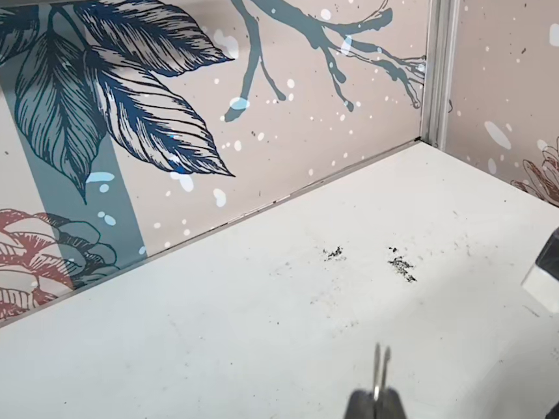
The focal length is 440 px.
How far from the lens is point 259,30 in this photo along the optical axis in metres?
0.611

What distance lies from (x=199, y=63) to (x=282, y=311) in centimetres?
31.3

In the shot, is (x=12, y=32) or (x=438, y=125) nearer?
(x=12, y=32)

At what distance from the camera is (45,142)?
0.544m

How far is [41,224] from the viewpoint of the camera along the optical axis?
57.8 centimetres

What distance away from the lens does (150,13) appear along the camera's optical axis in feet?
1.768

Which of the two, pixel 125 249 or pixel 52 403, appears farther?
pixel 125 249

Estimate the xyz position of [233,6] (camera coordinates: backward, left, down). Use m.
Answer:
(-0.580, 0.057, -0.252)

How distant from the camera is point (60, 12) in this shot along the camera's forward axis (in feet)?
1.632

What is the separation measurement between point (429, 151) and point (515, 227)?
0.796ft

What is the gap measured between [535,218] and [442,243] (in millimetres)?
163

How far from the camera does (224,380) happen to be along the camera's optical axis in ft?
1.524

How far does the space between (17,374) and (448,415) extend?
0.413 m

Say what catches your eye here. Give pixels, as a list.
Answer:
- grey keyring (381, 380)

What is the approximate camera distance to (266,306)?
0.533 meters

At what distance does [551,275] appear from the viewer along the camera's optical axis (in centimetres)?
26.5

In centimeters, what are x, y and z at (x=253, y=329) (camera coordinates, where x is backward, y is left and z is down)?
(-51.1, 2.2, 11.9)

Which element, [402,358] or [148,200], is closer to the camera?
[402,358]
